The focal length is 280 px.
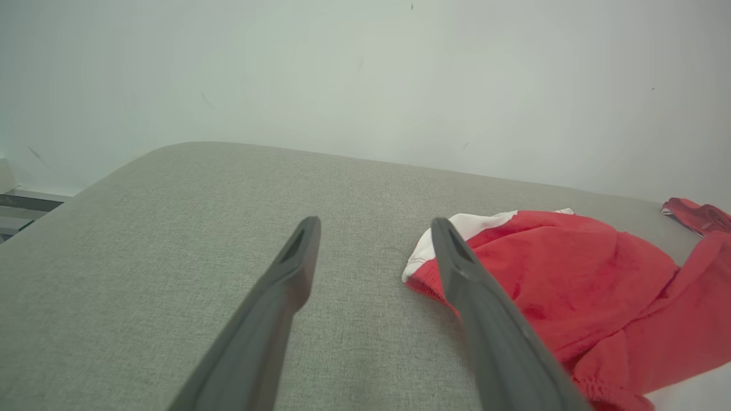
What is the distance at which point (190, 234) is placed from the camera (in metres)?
0.26

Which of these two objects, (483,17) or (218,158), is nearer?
(218,158)

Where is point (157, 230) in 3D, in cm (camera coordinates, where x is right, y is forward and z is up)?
(-20.0, 25.8, -1.3)

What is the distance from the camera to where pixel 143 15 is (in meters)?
0.51

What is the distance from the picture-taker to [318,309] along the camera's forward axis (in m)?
0.21

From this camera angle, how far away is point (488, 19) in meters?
0.52

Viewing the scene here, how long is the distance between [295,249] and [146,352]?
6.36 inches

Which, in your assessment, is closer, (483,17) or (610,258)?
(610,258)

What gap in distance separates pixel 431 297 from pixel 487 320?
6.54 inches

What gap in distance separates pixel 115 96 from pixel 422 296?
78.2cm

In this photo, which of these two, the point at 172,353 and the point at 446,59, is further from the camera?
the point at 446,59

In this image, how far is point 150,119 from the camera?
0.61 metres

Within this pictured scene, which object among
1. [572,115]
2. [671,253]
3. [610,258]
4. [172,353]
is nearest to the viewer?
[172,353]

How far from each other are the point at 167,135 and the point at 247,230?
547 mm

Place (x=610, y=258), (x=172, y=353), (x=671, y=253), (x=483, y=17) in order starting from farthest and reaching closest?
(x=483, y=17) > (x=671, y=253) > (x=610, y=258) > (x=172, y=353)

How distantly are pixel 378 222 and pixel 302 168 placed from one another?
164mm

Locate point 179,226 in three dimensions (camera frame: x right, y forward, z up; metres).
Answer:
(-0.184, 0.265, -0.010)

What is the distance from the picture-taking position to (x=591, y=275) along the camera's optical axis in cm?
22.7

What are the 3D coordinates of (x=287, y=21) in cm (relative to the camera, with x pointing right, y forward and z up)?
(-15.3, 52.4, 38.2)

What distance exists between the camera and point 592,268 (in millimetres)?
230

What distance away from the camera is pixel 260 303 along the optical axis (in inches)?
2.79

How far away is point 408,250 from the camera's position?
0.27 metres

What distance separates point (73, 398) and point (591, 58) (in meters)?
0.88
